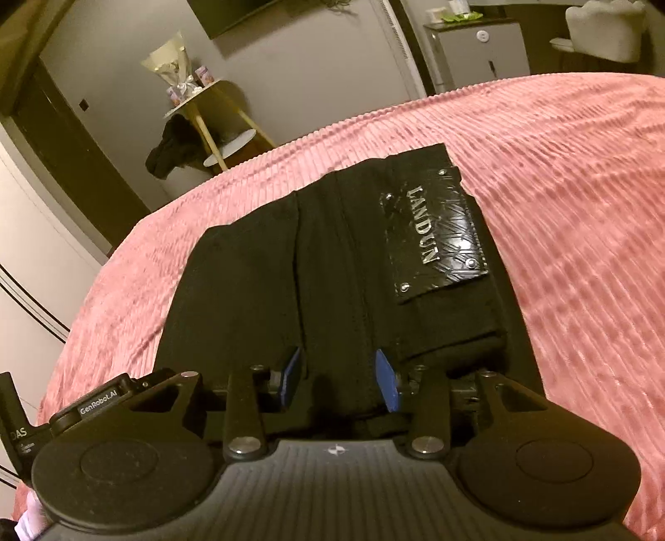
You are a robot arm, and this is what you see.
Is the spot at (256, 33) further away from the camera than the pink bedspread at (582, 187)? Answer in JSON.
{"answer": true}
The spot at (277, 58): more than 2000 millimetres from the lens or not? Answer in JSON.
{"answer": false}
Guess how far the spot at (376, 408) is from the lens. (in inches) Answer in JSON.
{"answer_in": 5.4}
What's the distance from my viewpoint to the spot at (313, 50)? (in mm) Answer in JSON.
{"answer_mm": 1327}
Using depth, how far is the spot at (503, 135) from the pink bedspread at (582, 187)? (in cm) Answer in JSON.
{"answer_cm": 13.6}
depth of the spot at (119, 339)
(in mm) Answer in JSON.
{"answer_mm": 409}
